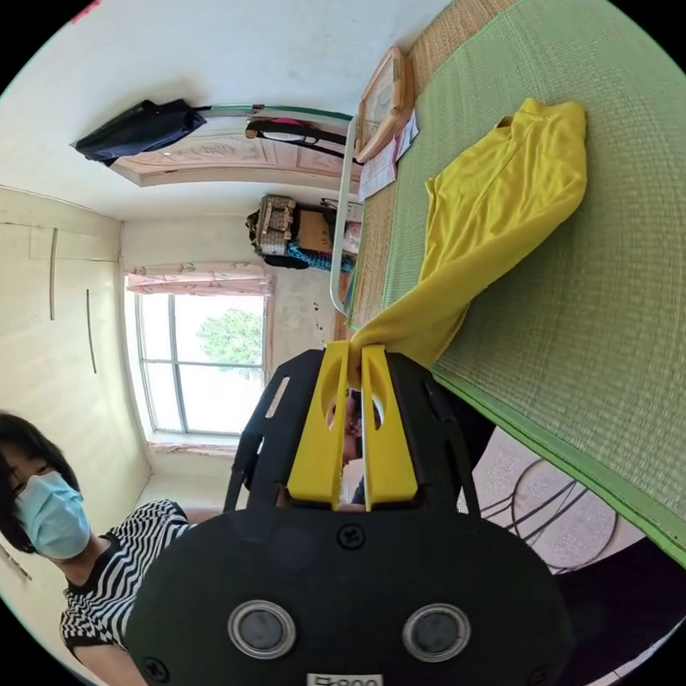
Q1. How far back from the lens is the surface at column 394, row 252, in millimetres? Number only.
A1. 628

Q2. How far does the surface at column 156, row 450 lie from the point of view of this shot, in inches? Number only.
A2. 121.3

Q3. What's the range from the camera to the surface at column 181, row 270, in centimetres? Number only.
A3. 261.2

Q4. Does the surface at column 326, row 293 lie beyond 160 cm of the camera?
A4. yep

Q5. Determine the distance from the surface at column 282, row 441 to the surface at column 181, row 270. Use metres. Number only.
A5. 3.385

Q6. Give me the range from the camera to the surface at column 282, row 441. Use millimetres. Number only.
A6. 71

